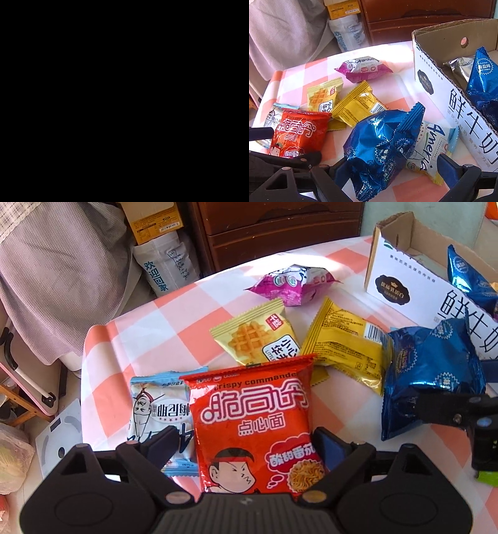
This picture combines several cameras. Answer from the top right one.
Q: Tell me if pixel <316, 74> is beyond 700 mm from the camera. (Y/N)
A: N
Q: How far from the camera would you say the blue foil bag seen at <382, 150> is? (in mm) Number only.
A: 110
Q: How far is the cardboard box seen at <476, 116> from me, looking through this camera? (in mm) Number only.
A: 131
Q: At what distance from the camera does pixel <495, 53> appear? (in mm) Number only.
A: 255
